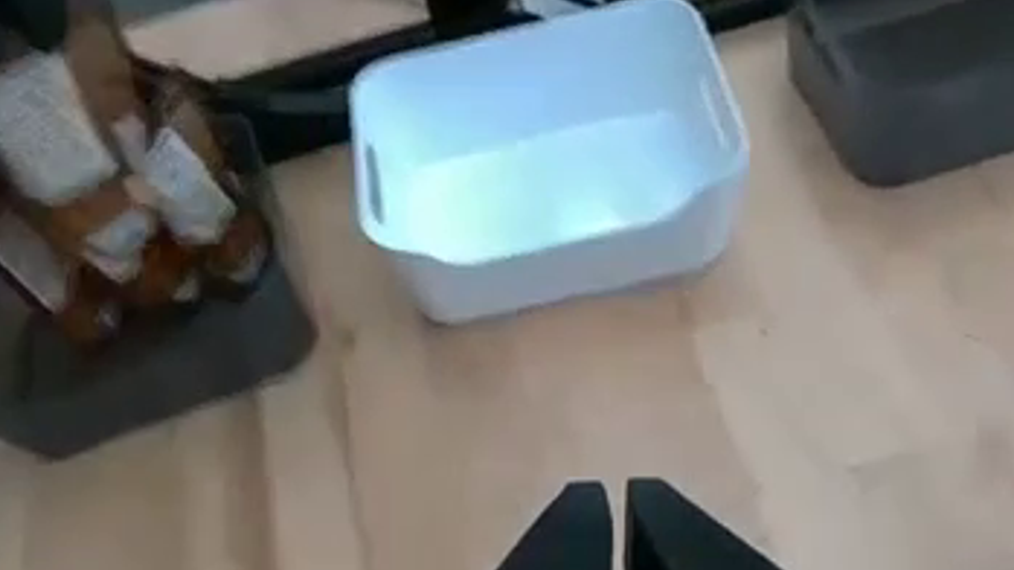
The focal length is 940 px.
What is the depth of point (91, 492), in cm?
51.2
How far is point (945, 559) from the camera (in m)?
0.417
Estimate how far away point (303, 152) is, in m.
0.617
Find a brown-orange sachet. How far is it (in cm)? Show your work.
Pixel: (39, 117)
Edges: (3, 179), (145, 119)
Span in the image = sqrt((145 - 3)^2 + (179 - 119)^2) = 154 px
Real span ≈ 6.7 cm
Distance from the camera = focal length * real span / span in the image = 940 * 6.7 / 154 = 40.9 cm
